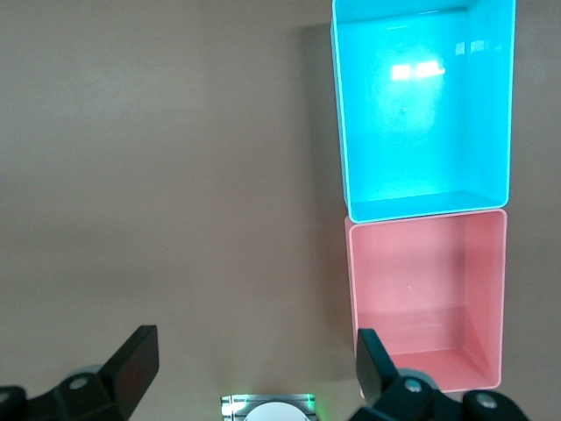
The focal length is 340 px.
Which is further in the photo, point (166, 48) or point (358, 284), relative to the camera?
point (358, 284)

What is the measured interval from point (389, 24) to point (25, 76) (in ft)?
2.00

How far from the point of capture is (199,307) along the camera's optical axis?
65.7 centimetres

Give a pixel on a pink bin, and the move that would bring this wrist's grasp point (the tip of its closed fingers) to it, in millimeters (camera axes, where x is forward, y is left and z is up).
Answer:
(424,297), offset (481, -282, -104)

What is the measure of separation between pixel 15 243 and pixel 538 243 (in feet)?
3.20

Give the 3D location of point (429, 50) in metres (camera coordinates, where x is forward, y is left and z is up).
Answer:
(0.549, -0.239, 0.264)

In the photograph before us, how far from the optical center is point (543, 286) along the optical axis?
2.083 feet

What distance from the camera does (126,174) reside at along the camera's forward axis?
23.69 inches

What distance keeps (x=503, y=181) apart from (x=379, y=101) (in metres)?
0.23

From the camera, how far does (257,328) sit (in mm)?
666

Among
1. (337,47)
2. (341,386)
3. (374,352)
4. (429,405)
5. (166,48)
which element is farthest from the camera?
(341,386)

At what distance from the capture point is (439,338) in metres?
0.66

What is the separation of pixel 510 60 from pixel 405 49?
6.09 inches

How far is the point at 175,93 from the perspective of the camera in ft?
1.87

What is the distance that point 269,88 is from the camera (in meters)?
0.57

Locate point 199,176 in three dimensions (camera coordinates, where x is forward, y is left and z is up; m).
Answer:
(0.601, 0.148, 0.062)

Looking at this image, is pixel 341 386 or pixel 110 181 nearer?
pixel 110 181

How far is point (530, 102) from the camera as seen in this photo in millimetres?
562
